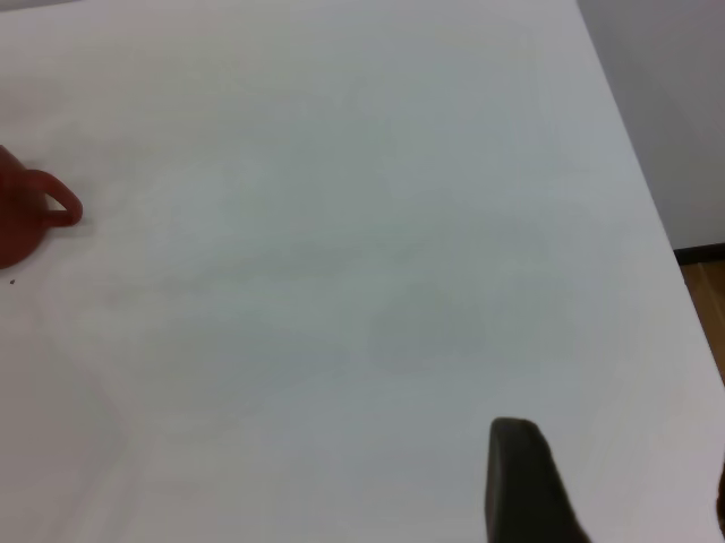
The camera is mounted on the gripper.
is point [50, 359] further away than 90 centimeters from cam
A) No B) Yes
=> A
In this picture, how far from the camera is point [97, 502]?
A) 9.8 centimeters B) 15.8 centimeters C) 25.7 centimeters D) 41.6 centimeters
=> D
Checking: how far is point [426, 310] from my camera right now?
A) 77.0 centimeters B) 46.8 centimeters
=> B
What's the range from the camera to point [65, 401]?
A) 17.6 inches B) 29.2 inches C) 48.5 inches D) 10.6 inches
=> A
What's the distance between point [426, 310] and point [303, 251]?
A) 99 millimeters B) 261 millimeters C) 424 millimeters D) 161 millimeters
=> A
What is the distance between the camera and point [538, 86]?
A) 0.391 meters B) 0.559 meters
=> B
